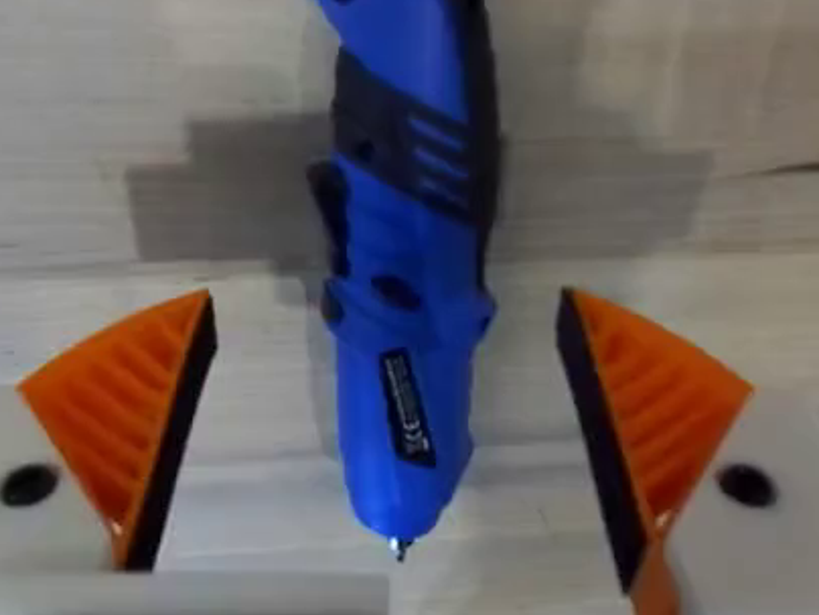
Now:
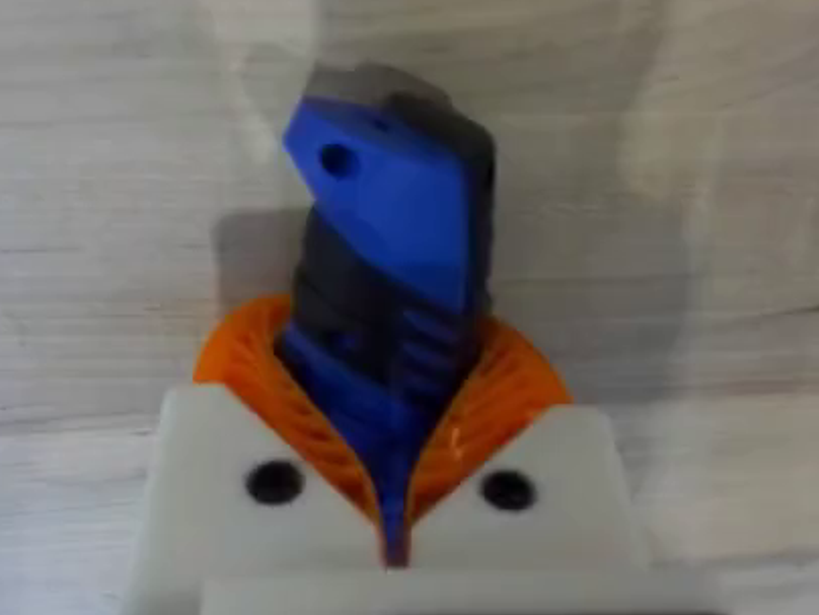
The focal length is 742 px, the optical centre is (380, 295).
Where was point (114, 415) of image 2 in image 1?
[178, 259]
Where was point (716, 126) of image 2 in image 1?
[682, 1]
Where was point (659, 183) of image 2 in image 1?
[637, 52]
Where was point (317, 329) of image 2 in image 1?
[352, 146]
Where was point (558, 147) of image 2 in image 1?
[553, 16]
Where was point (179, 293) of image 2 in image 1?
[238, 144]
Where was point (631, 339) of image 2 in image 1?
[615, 197]
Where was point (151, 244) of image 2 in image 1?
[217, 98]
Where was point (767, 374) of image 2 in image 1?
[731, 234]
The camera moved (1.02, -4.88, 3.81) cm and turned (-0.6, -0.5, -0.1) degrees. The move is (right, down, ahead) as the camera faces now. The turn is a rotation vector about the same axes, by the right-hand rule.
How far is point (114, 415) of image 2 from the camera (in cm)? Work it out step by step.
Same point in image 1: (178, 259)
Lens distortion: small
Without the rotation = (178, 259) rotated by (0.6, 0.5, 0.1) degrees = (185, 251)
Disparity in y = 251 - 415 = -164 px
Pixels from centre = 251 - 295 = -44 px
Depth = (focal length * move down - pixels from centre * move ahead) / disparity = (742 * (-4.88) - (-44) * 3.81) / (-164) = (-3620.96 - (-167.64)) / (-164) = -3453.32 / (-164) = 21.1 cm
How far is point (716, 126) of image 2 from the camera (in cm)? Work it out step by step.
Same point in image 1: (682, 1)
Lens distortion: small
Without the rotation = (682, 1) rotated by (0.6, 0.5, 0.1) degrees = (691, -9)
Disparity in y = -9 - 126 = -135 px
Pixels from centre = -9 - 295 = -304 px
Depth = (focal length * move down - pixels from centre * move ahead) / disparity = (742 * (-4.88) - (-304) * 3.81) / (-135) = (-3620.96 - (-1158.24)) / (-135) = -2462.72 / (-135) = 18.2 cm
